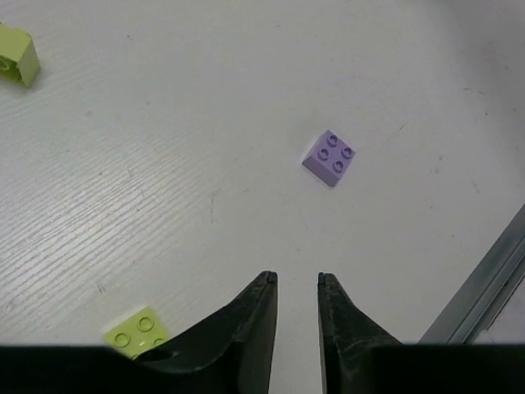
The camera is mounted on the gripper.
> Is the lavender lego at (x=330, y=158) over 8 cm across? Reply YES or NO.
NO
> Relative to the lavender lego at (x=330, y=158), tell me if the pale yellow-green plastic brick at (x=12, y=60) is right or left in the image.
left
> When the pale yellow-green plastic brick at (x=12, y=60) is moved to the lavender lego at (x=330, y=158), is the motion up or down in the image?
down
